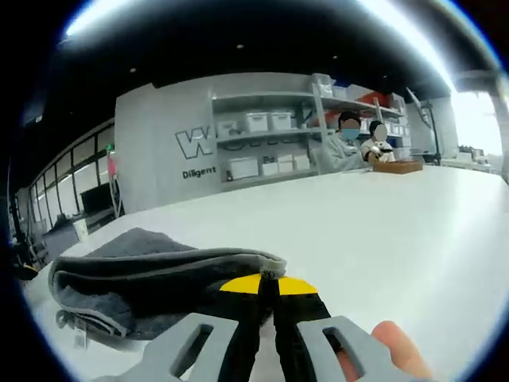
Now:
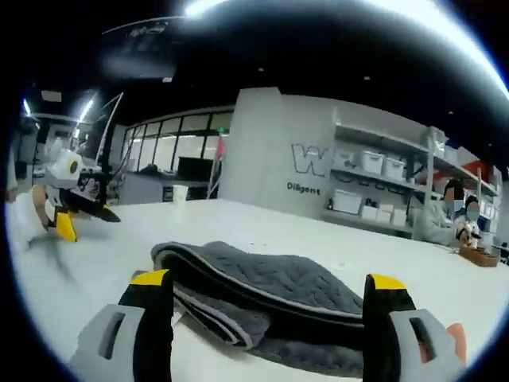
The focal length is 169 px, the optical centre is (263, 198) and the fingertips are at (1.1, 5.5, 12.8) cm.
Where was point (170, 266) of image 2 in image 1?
[65, 287]
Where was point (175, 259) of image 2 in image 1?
[63, 279]
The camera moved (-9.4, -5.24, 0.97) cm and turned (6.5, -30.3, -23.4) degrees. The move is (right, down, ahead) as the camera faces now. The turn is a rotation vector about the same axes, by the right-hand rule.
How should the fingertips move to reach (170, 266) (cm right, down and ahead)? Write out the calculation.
Same point in image 1: (65, 287)
Lens distortion: too large to triangulate
Depth: about 16.4 cm
Right of the camera: about -10.9 cm
Down from the camera: about 8.0 cm
From the fingertips = (right, down, depth) - fingertips = (-10.9, 8.0, 16.4) - (1.1, 5.5, 12.8) = (-12.0, 2.5, 3.6) cm
Would closing now pinch that exact spot? no
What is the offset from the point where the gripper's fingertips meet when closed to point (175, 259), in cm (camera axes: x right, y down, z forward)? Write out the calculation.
Same point in image 1: (63, 279)
Lens distortion: too large to triangulate
Depth: about 16.3 cm
Right of the camera: about -10.0 cm
Down from the camera: about 6.9 cm
From the fingertips = (right, down, depth) - fingertips = (-10.0, 6.9, 16.3) - (1.1, 5.5, 12.8) = (-11.1, 1.4, 3.5) cm
Would closing now pinch that exact spot? no
